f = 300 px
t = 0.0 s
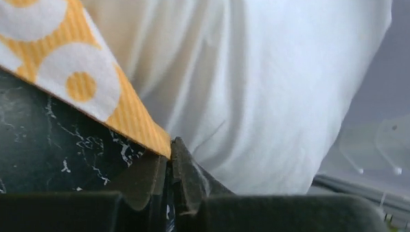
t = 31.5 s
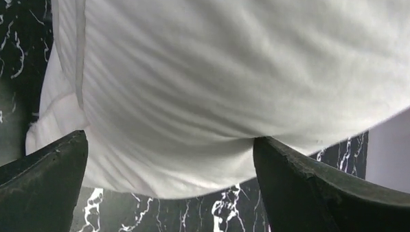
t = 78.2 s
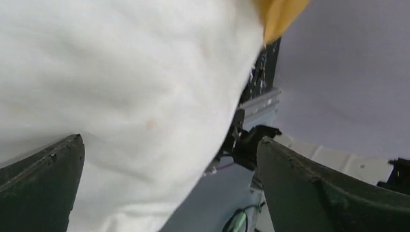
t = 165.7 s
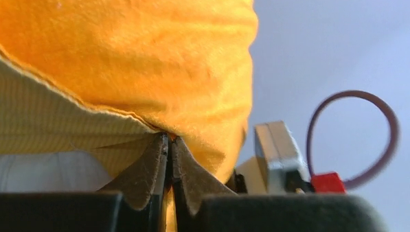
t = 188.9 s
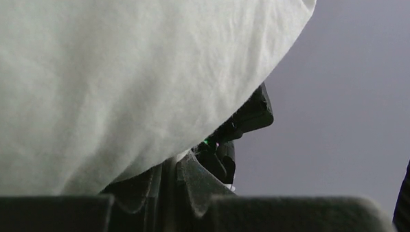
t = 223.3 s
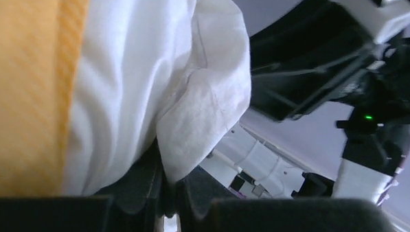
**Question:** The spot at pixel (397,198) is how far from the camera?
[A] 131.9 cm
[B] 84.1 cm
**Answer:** [B] 84.1 cm

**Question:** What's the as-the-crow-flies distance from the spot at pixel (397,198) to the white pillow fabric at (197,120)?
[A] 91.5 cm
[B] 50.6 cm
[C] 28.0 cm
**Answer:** [A] 91.5 cm

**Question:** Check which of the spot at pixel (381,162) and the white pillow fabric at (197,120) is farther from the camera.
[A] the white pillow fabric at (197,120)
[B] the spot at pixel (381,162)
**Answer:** [B] the spot at pixel (381,162)

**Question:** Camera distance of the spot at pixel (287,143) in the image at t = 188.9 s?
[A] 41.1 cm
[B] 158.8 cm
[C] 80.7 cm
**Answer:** [C] 80.7 cm

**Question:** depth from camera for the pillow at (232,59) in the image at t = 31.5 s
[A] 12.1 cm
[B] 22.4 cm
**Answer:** [A] 12.1 cm

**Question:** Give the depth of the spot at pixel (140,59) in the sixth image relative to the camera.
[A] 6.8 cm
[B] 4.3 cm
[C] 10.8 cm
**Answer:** [C] 10.8 cm

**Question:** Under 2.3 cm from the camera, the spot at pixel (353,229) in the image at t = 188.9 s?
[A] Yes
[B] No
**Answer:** [B] No

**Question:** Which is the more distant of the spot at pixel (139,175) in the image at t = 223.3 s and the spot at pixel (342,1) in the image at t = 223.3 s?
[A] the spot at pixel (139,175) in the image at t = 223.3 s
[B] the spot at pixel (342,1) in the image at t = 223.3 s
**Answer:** [B] the spot at pixel (342,1) in the image at t = 223.3 s

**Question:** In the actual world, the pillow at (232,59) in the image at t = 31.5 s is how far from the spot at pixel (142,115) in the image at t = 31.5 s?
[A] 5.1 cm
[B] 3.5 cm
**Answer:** [A] 5.1 cm

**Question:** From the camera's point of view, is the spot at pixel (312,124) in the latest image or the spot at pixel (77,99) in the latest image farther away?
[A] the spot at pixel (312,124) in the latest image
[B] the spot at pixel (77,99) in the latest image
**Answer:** [A] the spot at pixel (312,124) in the latest image

